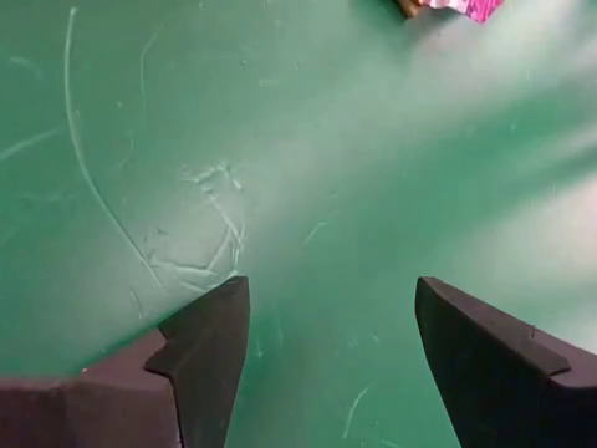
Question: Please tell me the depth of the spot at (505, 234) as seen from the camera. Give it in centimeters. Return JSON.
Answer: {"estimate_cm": 21.0}

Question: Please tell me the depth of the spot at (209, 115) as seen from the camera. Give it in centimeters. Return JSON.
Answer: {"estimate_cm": 13.3}

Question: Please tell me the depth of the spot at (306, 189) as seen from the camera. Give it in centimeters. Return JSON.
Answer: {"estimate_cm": 14.7}

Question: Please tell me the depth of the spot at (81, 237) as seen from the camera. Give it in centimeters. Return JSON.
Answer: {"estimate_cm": 10.4}

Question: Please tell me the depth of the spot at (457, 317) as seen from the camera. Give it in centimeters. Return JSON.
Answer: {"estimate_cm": 8.3}

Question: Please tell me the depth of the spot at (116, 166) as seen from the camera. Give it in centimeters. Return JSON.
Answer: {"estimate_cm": 11.3}

